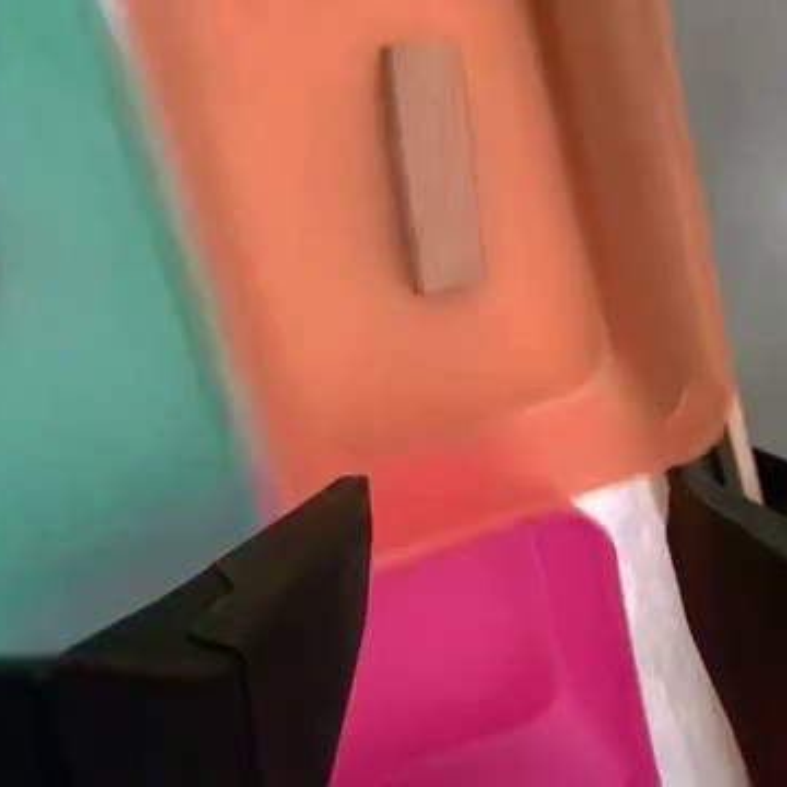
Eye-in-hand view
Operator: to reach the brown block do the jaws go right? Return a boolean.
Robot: false
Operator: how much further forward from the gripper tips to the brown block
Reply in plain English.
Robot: 146 mm along the approach axis.
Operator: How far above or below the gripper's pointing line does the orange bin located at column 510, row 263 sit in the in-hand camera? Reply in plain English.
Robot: I'd say 11 mm up.
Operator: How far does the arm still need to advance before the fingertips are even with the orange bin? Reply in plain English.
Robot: Roughly 156 mm ahead of the tips.
